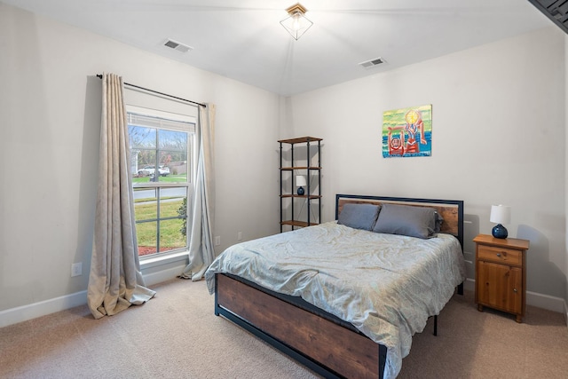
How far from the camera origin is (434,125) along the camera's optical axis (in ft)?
10.6

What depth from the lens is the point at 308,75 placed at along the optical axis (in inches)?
148

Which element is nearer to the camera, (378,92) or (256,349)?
(256,349)

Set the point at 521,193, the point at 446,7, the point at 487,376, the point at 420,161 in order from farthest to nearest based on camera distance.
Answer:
1. the point at 420,161
2. the point at 521,193
3. the point at 446,7
4. the point at 487,376

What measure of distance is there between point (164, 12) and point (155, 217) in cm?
215

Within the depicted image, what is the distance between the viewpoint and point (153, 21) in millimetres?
2504

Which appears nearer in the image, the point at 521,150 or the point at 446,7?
the point at 446,7

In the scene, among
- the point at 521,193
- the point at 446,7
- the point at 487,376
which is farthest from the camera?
the point at 521,193

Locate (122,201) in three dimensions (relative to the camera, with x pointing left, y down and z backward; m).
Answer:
(1.61, 0.12, -2.71)

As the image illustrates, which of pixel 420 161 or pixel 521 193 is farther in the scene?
pixel 420 161

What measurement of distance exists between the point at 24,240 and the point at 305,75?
138 inches

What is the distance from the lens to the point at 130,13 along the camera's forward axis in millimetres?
2389

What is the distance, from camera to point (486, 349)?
6.42ft

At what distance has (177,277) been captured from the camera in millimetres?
3402

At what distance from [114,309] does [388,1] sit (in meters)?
3.55

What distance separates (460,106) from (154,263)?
3.91 m

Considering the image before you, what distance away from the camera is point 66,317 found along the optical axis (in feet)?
7.94

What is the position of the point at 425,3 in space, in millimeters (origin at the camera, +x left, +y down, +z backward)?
(-1149, -1505, -2221)

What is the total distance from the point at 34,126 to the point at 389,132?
374 centimetres

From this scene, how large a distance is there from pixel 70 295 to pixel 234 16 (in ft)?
9.79

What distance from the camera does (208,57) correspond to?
10.5ft

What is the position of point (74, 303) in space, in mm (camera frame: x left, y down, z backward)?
(2004, 1093, -2613)

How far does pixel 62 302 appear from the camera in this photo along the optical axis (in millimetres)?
2545
